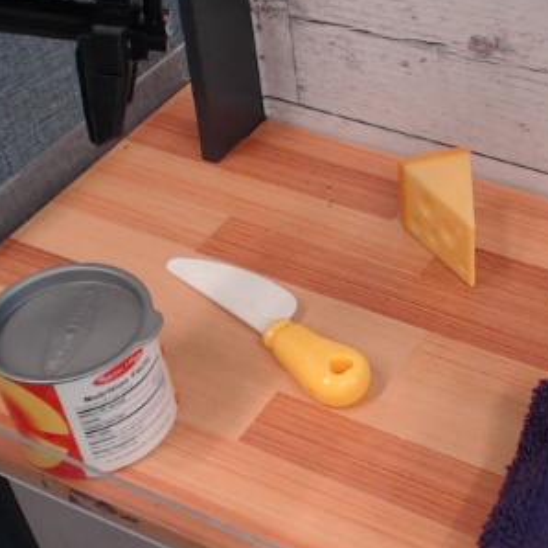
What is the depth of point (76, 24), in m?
0.36
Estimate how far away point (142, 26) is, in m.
0.36
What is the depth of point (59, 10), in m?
0.36
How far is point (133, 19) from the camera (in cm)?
36.4
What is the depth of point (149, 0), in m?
0.36
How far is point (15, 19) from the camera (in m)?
0.36
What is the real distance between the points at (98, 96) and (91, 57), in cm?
1.6
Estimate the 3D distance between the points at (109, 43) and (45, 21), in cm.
2.4
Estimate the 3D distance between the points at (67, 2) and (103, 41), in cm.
2.3
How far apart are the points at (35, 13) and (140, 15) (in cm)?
3.3
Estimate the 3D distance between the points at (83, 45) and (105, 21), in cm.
1.1
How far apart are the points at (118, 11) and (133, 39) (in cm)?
1.1
